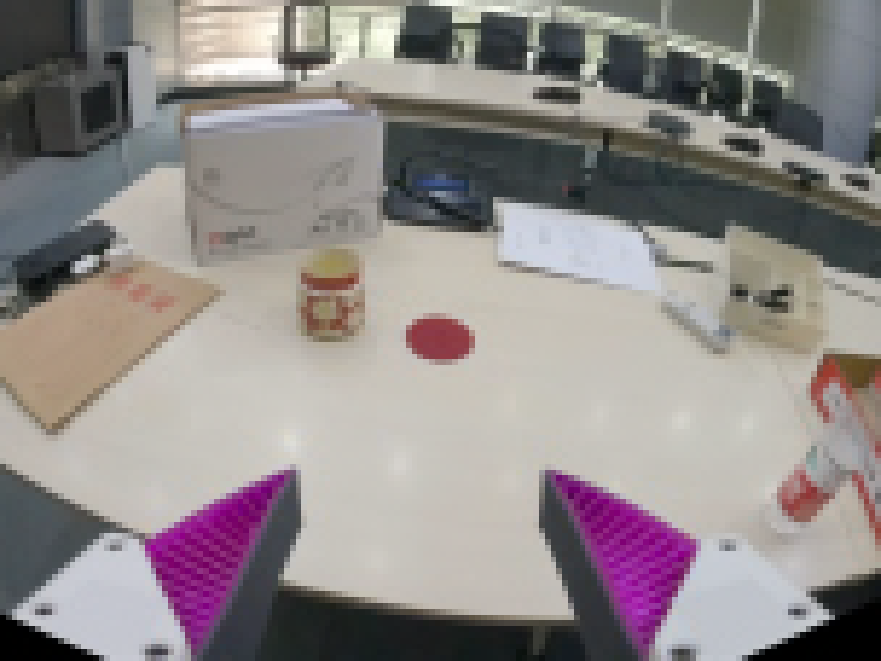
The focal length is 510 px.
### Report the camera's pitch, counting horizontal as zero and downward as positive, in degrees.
38

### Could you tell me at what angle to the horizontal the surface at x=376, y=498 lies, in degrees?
0

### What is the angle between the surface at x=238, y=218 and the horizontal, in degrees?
89

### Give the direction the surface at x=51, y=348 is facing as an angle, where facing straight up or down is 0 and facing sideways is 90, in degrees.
3

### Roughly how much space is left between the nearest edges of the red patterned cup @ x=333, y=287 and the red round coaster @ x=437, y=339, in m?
0.061

